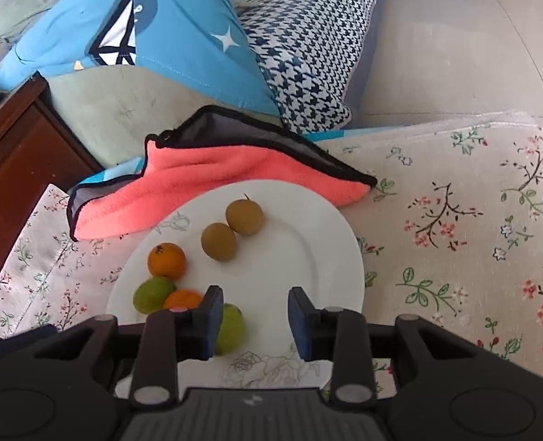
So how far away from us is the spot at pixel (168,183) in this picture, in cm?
31.5 cm
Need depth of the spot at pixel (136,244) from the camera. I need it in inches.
12.7 in
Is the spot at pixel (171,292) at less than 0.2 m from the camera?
nope
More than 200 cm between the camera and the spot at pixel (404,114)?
nope
